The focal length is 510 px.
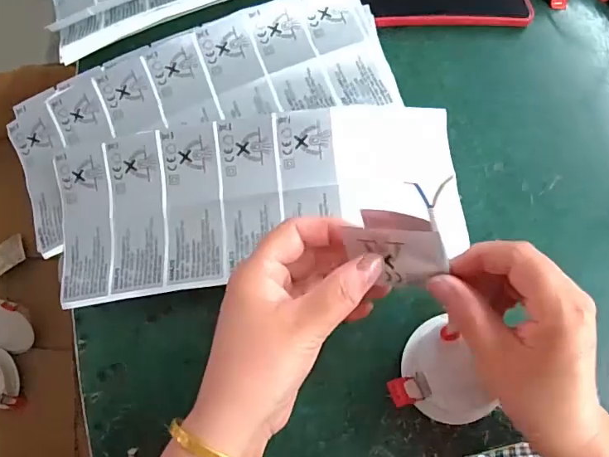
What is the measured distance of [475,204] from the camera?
0.359 meters

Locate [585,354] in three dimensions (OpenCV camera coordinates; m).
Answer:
(0.139, 0.060, 0.218)

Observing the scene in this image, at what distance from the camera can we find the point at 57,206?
365mm

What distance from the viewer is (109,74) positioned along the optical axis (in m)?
0.370

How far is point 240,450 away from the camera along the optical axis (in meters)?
0.244

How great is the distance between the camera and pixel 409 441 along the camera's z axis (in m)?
0.309

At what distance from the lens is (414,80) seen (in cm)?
39.1

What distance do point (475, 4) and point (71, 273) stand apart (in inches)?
31.72

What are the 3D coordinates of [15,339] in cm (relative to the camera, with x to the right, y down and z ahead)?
(-33.8, 11.6, 50.9)

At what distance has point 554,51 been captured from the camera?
410 millimetres

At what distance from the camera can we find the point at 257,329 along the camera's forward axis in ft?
0.835

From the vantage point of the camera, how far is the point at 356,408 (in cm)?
32.4

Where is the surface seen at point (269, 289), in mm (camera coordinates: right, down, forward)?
(-19, 32, 267)
